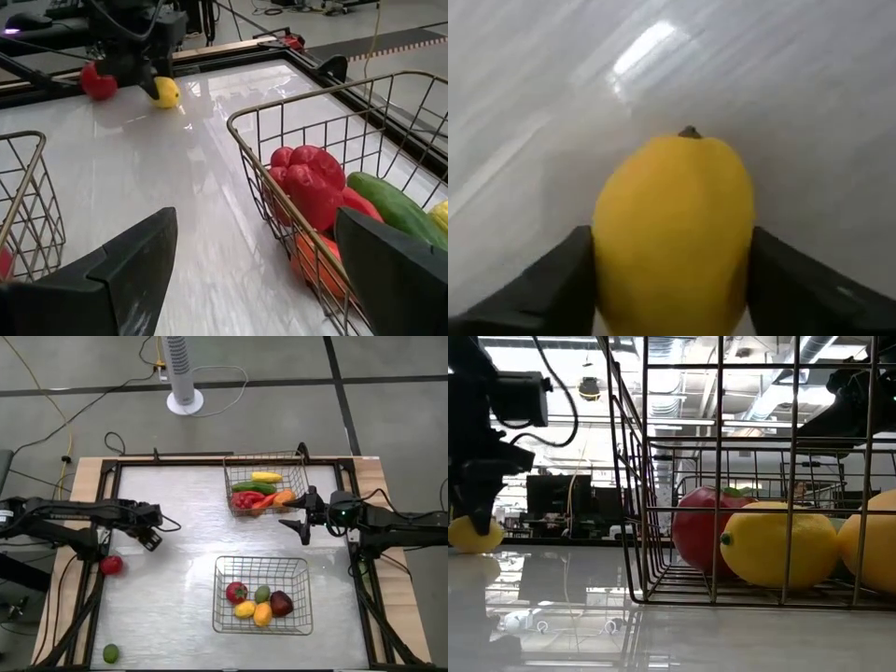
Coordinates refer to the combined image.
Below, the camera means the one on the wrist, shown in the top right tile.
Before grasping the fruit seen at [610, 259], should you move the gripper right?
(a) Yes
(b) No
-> (b) No
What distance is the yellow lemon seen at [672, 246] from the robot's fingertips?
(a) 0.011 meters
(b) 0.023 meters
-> (b) 0.023 meters
